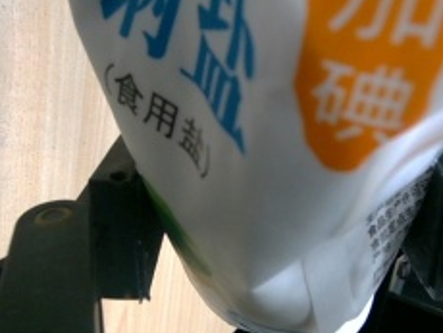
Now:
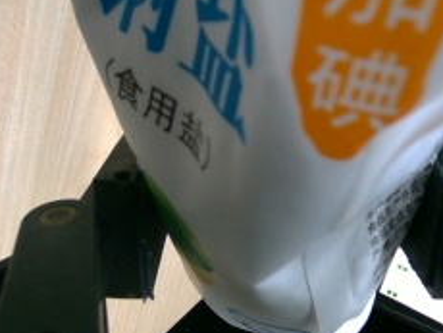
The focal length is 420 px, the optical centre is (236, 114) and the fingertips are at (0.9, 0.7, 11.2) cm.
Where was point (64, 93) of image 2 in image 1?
[94, 115]
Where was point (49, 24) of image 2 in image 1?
[72, 48]
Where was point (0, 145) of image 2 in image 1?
[37, 173]
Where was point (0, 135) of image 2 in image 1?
[36, 163]
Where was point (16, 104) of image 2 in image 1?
[48, 132]
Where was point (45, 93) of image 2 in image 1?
[75, 117]
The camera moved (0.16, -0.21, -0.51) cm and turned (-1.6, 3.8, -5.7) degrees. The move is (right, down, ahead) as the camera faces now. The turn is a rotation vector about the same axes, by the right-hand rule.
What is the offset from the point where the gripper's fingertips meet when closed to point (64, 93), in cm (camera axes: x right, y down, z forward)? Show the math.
In image 1: (94, 115)
Lens distortion: small
With the camera's turn undone = (94, 115) rotated by (1.6, -3.8, 5.7) degrees = (63, 87)
Disparity in y = 87 - 93 = -6 px, too small to triangulate
Depth by eye ~ 20.6 cm
Right of the camera = (x - centre x) * depth / focal length = (64 - 236) * 20.6 / 420 = -8.4 cm
Down from the camera = (y - centre y) * depth / focal length = (93 - 114) * 20.6 / 420 = -1.0 cm
Offset = (right, down, depth) - fingertips = (-8.4, -1.0, 20.6) - (0.9, 0.7, 11.2) = (-9.3, -1.7, 9.4) cm
Between the fingers? no
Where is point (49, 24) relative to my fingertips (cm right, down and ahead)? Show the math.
In image 1: (72, 48)
Lens distortion: small
With the camera's turn undone = (72, 48) rotated by (1.6, -3.8, 5.7) degrees = (46, 16)
Disparity in y = 16 - 24 = -8 px, too small to triangulate
Depth by eye ~ 18.5 cm
Right of the camera = (x - centre x) * depth / focal length = (49 - 236) * 18.5 / 420 = -8.2 cm
Down from the camera = (y - centre y) * depth / focal length = (24 - 114) * 18.5 / 420 = -4.0 cm
Offset = (right, down, depth) - fingertips = (-8.2, -4.0, 18.5) - (0.9, 0.7, 11.2) = (-9.1, -4.7, 7.3) cm
Between the fingers? no
